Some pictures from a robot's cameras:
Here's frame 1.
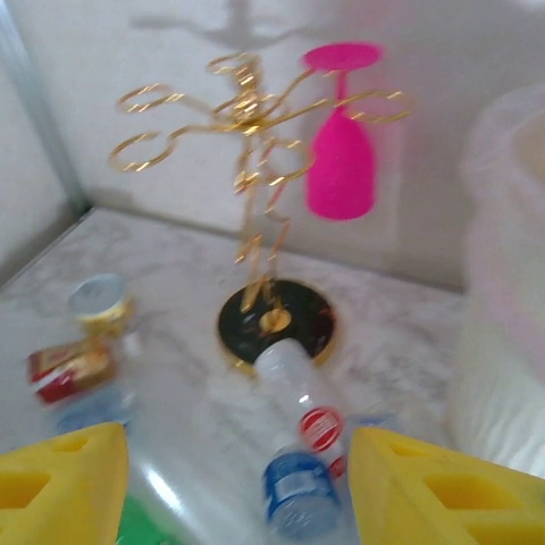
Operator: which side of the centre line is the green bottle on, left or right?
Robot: Left
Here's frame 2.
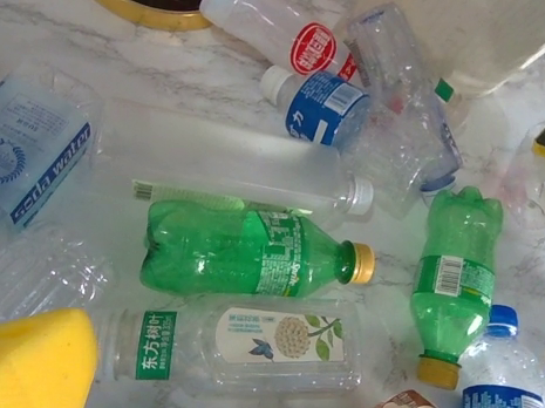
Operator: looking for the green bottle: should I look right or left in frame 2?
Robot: Right
